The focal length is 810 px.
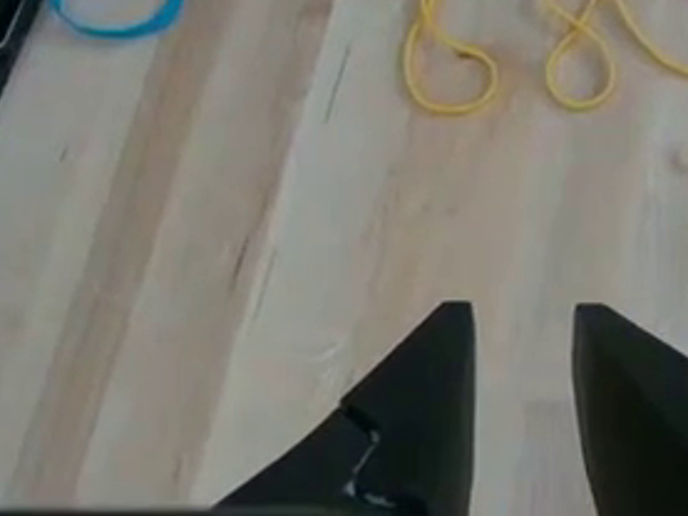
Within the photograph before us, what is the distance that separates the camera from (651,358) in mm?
83

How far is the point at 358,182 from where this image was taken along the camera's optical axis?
0.301 m

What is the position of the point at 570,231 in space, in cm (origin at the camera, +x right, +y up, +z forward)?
(7.8, 0.9, 26.9)

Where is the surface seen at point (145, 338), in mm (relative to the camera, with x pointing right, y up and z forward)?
(-70, -29, 308)

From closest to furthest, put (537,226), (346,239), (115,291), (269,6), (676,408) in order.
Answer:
(676,408) < (537,226) < (346,239) < (115,291) < (269,6)

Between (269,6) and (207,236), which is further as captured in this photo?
(269,6)

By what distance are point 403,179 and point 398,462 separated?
0.234 metres

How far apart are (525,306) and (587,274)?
0.023 metres

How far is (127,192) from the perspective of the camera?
33.1cm

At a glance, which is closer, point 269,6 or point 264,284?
point 264,284

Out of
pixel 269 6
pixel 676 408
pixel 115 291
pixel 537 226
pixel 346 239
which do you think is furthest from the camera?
pixel 269 6

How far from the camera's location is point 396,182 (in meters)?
0.296

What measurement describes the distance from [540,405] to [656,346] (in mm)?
174

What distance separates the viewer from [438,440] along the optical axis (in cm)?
7.1

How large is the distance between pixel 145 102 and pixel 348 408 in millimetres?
287

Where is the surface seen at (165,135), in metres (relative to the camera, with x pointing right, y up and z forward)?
(-0.070, 0.050, 0.334)

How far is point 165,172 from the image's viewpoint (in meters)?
0.329

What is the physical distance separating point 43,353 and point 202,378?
66 mm

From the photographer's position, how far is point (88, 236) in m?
0.330

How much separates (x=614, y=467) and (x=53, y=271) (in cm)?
28.2

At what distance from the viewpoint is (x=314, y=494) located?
0.063 meters

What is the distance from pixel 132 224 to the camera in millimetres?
325

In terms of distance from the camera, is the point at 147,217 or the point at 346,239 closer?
the point at 346,239
